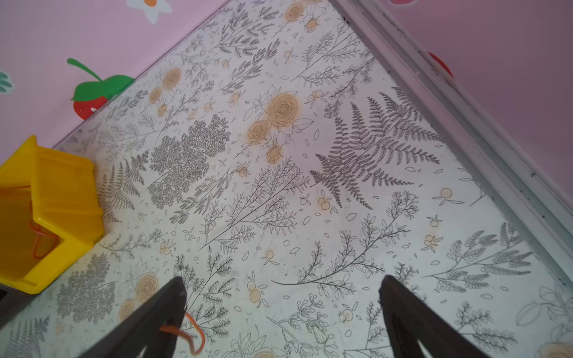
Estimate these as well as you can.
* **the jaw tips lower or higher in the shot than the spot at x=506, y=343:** higher
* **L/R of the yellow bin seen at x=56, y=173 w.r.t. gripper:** left
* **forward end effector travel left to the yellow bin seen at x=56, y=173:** 20.6 centimeters
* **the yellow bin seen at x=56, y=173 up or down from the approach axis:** down
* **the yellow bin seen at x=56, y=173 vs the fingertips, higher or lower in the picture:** higher
